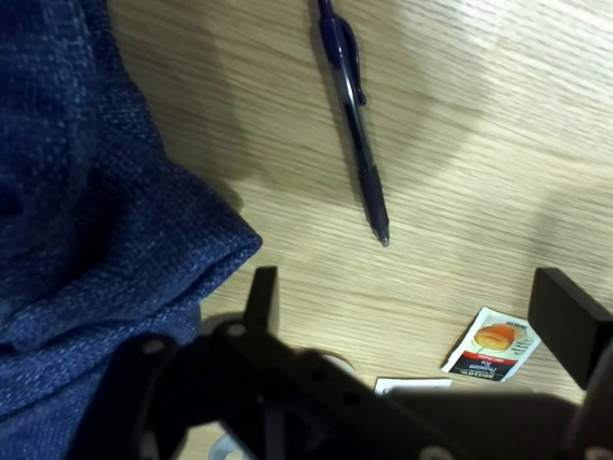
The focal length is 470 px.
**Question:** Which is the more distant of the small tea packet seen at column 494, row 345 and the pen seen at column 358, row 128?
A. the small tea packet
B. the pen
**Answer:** A

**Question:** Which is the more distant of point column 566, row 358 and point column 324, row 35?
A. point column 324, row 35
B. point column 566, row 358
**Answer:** A

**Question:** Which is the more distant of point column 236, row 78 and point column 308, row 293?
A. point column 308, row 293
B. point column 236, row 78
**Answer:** A

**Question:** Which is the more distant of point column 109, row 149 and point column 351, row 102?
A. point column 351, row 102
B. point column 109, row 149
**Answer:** A

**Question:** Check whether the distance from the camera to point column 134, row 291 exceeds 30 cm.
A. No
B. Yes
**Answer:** A

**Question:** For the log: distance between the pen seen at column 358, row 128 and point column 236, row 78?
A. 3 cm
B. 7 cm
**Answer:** B

